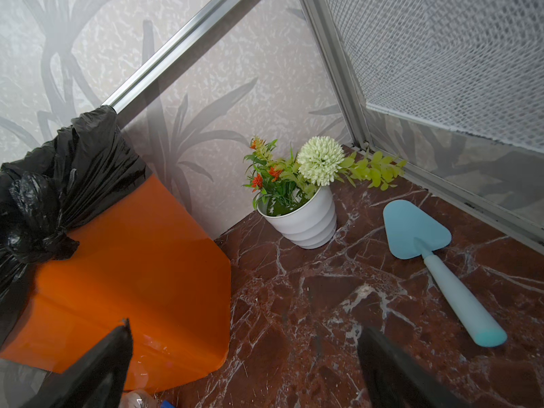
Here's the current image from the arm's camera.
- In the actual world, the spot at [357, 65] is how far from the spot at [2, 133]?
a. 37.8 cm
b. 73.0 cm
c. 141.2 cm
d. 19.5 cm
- b
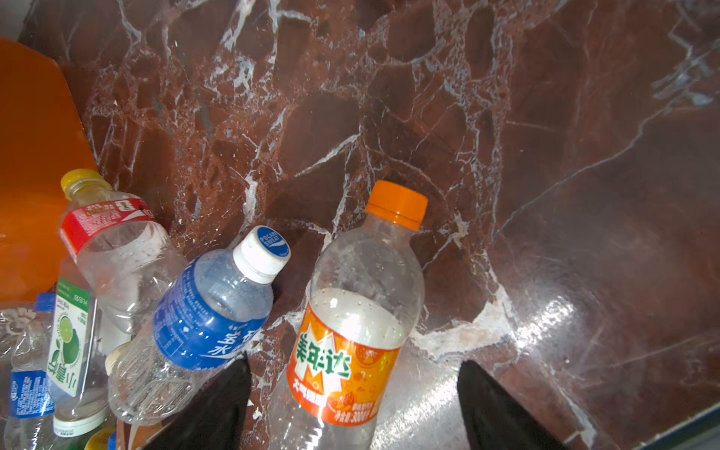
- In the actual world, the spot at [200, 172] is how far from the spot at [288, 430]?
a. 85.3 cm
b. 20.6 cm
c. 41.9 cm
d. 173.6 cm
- b
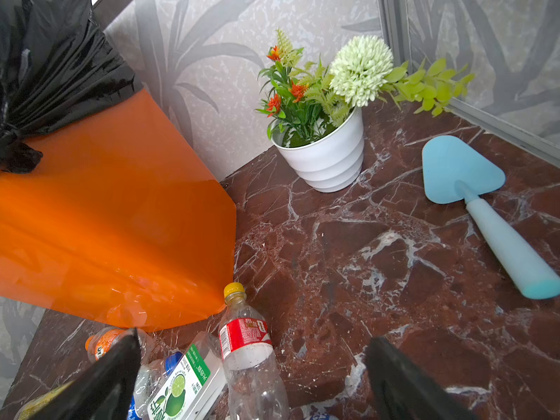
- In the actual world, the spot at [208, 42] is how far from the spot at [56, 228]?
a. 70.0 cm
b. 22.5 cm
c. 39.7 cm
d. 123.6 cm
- c
